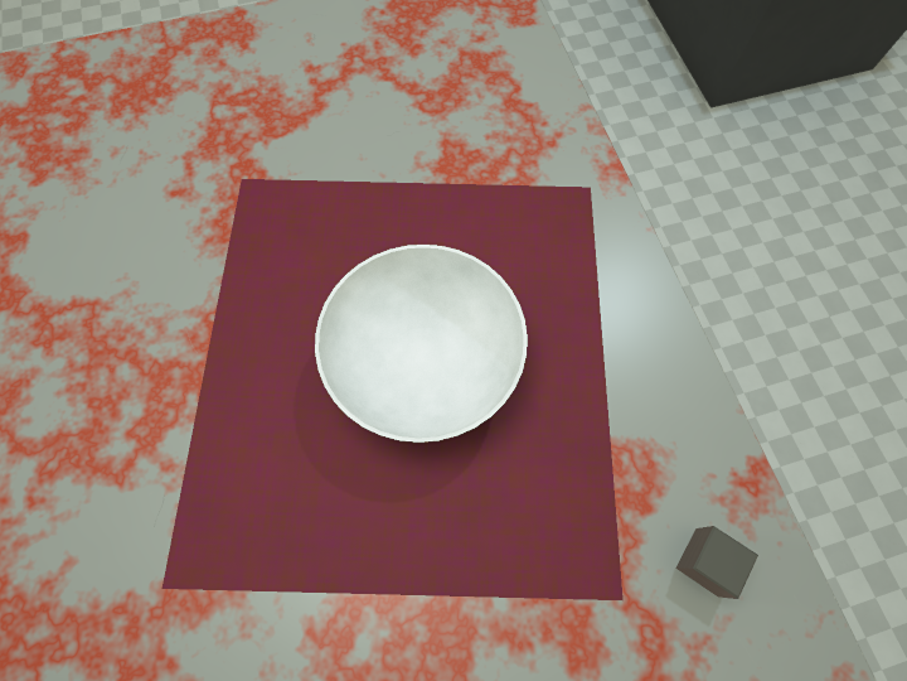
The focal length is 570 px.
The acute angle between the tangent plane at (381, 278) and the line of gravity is 23°.
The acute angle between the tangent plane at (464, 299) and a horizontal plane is 52°.
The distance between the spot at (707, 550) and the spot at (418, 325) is 0.30 m.
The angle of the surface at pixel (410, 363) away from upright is 90°.
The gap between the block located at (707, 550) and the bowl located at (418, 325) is 0.18 m.
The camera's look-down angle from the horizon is 68°.
